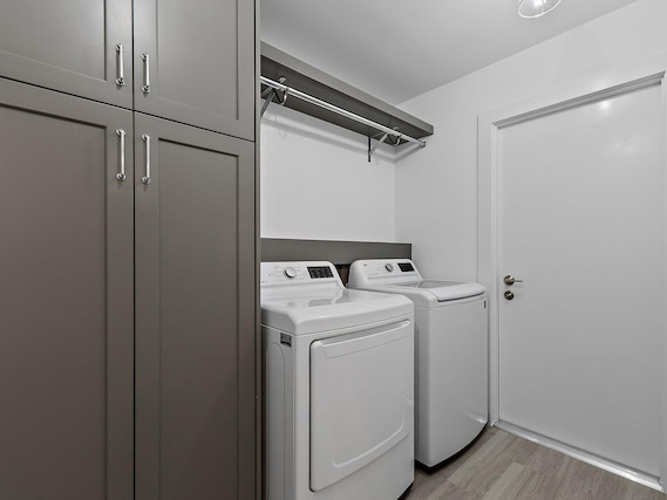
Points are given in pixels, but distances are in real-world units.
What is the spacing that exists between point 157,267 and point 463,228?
1.96 m

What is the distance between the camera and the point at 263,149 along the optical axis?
2048mm

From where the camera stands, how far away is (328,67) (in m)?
2.26

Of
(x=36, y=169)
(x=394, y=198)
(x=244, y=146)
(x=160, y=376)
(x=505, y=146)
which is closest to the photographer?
(x=36, y=169)

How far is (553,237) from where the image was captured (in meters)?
1.97

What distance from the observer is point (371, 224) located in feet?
8.72

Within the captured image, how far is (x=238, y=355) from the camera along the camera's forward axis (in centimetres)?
127

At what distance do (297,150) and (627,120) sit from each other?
184 centimetres

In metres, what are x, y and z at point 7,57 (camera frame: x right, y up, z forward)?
(-0.79, 0.47, 0.86)

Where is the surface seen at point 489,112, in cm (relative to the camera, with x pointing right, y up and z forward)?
(104, 91, 221)

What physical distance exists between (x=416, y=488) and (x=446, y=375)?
561mm

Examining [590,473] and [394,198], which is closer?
[590,473]

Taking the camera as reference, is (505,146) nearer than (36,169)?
No

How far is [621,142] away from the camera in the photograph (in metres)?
1.72

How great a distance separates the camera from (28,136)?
2.92ft

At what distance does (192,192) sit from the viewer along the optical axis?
116 cm

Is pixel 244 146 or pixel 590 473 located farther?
pixel 590 473

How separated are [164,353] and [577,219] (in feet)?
7.05

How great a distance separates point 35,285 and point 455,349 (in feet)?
5.85

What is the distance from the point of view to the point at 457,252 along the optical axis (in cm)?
239

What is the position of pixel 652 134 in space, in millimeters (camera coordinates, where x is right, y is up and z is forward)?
(1595, 580, 1625)

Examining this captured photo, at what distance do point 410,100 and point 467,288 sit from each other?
1.63 metres

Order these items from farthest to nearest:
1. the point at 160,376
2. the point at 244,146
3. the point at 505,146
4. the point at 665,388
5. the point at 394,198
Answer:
the point at 394,198 > the point at 505,146 > the point at 665,388 > the point at 244,146 > the point at 160,376
